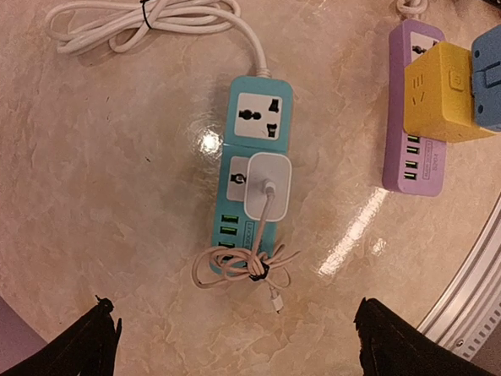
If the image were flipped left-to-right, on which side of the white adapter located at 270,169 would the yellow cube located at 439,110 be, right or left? left
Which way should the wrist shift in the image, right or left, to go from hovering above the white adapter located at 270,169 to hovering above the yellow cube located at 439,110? right
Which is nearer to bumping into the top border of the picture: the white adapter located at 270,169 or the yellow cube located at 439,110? the yellow cube
